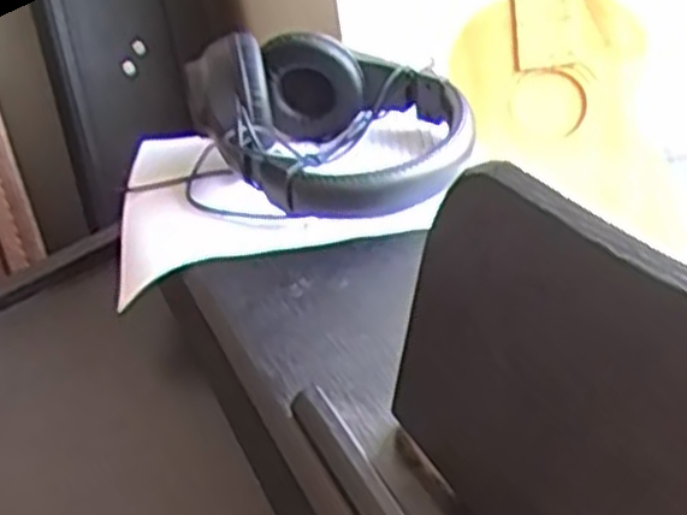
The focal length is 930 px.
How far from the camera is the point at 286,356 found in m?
0.469

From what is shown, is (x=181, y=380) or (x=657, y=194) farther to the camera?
(x=657, y=194)

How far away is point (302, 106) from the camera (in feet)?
2.360

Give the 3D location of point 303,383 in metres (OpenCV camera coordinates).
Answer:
(-0.019, 0.060, 0.445)

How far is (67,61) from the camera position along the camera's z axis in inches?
42.60

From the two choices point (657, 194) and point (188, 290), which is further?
point (657, 194)

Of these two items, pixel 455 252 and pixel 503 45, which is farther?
pixel 503 45

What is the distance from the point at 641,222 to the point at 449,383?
15.68 inches

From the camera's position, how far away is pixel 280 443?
430 mm

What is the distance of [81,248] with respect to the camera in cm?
75.3

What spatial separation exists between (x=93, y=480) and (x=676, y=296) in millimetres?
361

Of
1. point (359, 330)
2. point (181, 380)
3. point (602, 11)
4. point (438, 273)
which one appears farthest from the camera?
point (602, 11)

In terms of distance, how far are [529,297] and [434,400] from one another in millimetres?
77

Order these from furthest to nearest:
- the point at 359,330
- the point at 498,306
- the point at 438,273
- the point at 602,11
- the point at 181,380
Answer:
the point at 602,11 > the point at 181,380 > the point at 359,330 > the point at 438,273 > the point at 498,306

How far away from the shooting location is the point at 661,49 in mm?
693

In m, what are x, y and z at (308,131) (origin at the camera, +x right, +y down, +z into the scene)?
(-0.027, -0.098, 0.729)

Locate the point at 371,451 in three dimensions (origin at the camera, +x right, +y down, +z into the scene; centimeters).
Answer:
(1.2, 8.3, 39.6)

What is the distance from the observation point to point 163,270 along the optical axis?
603mm

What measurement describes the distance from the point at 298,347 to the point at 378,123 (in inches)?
10.37

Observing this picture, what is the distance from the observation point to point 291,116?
2.373ft

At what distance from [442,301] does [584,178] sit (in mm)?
376

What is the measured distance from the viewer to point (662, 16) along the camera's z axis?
689 mm

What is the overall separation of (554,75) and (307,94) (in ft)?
0.619
